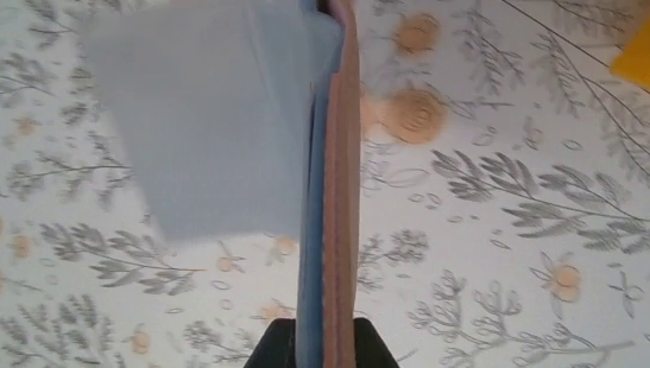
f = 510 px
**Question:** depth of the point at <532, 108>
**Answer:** about 23.6 cm

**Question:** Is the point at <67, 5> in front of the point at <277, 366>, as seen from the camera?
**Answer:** no

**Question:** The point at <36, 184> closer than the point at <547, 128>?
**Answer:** no

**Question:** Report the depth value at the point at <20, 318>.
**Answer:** about 32.3 cm

